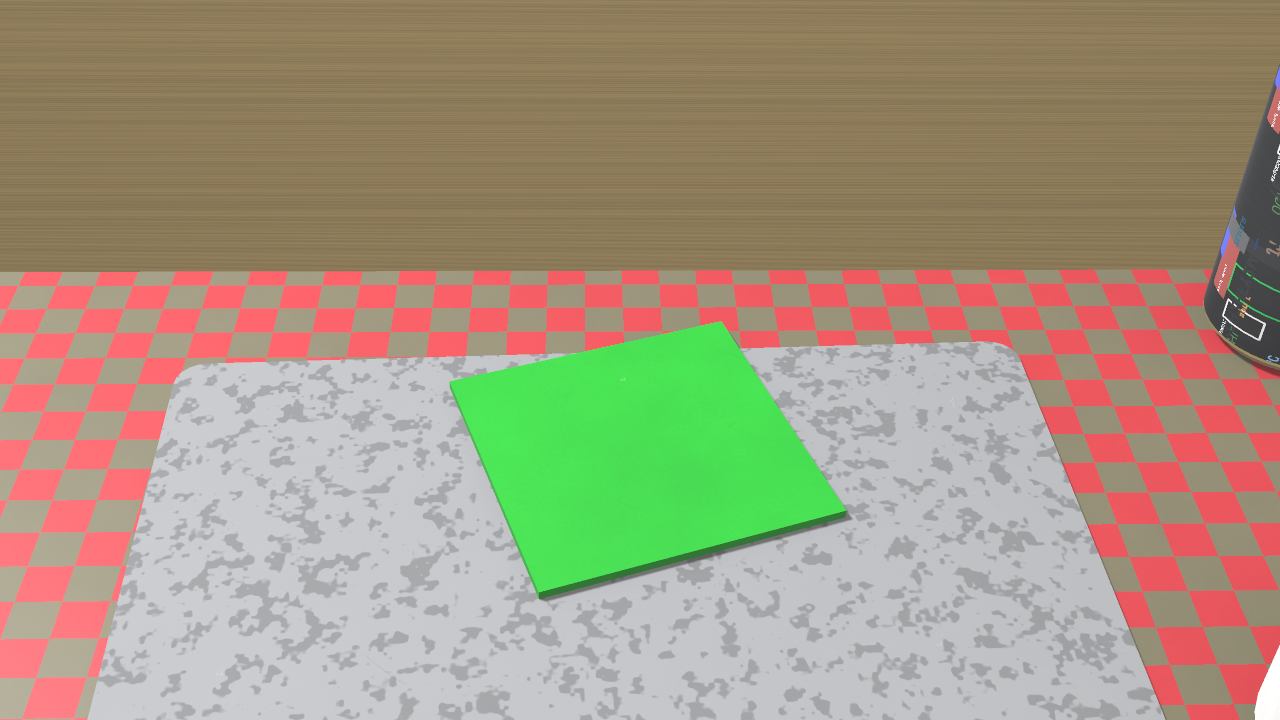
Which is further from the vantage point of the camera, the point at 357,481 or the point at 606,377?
the point at 606,377

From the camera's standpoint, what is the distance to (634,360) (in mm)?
466

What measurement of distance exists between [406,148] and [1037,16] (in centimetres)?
36.8

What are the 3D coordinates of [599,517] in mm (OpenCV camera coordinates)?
(-11, 43, 415)

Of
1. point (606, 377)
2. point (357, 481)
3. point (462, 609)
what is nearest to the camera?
point (462, 609)

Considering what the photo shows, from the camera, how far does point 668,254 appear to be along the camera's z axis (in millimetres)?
948

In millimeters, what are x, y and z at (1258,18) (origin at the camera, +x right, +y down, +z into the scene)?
(348, -192, 854)

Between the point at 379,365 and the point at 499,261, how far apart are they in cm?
48.5

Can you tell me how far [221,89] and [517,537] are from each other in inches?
21.22

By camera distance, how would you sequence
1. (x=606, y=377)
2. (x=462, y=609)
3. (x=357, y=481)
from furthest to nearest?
(x=606, y=377) > (x=357, y=481) > (x=462, y=609)

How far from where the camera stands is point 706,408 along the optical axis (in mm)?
450

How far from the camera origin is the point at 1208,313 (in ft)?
1.594

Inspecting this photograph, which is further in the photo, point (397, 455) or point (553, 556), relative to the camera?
point (397, 455)

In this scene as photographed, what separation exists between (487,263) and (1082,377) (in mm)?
536

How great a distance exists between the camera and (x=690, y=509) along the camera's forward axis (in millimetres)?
418

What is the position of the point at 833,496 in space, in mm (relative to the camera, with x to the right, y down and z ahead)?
(54, 38, 423)

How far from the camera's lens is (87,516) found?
0.416 metres

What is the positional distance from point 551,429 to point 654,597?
0.068m

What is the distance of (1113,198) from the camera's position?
930mm

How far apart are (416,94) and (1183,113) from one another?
17.64 inches

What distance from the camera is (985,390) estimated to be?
1.518 ft

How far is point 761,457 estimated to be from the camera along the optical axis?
434 mm
